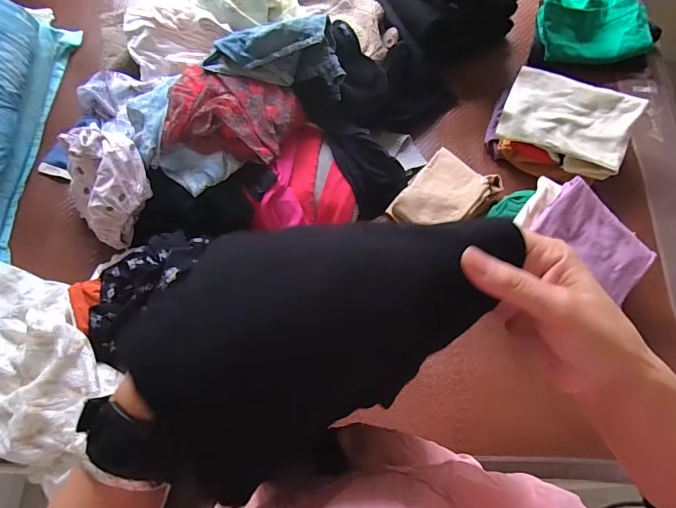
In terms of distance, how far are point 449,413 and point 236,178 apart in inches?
24.16

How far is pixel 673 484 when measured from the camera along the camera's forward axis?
0.230 m

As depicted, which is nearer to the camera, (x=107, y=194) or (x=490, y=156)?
(x=107, y=194)

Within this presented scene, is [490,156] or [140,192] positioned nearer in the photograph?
[140,192]

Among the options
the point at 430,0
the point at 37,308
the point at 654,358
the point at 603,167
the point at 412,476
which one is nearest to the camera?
the point at 654,358

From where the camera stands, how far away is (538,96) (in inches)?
32.95

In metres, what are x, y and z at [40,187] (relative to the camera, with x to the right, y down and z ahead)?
(-0.683, -0.150, 0.902)

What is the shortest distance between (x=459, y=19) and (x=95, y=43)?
91.8 centimetres

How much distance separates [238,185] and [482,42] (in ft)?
2.142

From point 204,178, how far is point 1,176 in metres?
0.463

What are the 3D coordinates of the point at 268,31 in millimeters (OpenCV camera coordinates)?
(-133, -425, 775)

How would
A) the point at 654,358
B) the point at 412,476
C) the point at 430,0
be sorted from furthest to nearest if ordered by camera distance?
the point at 430,0
the point at 412,476
the point at 654,358

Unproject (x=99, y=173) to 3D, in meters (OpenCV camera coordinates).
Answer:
(-0.451, -0.151, 0.744)

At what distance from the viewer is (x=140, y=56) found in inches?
34.07

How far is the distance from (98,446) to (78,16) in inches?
49.44

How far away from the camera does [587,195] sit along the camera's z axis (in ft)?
2.228

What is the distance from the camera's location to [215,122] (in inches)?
30.32

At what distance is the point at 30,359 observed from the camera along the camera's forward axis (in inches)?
26.23

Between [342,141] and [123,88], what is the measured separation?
1.641 ft

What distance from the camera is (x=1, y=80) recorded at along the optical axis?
85.1cm

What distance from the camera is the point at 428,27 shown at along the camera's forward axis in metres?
0.897

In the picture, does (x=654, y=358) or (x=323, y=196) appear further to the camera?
(x=323, y=196)

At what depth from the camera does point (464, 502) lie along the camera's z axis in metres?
0.281
